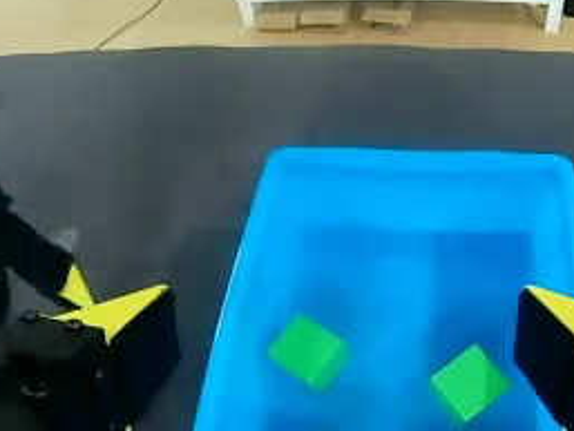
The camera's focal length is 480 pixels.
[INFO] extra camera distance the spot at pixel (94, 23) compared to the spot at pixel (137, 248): 63 in
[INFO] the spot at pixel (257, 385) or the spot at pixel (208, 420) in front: the spot at pixel (208, 420)
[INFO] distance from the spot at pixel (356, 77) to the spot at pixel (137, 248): 9 in
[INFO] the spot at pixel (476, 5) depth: 57 in
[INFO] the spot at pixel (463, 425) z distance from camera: 9 in
